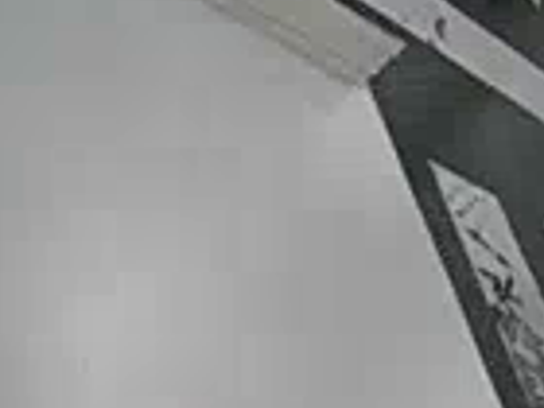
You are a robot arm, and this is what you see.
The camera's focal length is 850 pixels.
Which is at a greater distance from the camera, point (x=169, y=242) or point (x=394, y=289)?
point (x=394, y=289)
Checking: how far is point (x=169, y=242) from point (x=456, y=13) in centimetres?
416.4 cm
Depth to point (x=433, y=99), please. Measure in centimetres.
336.9 cm
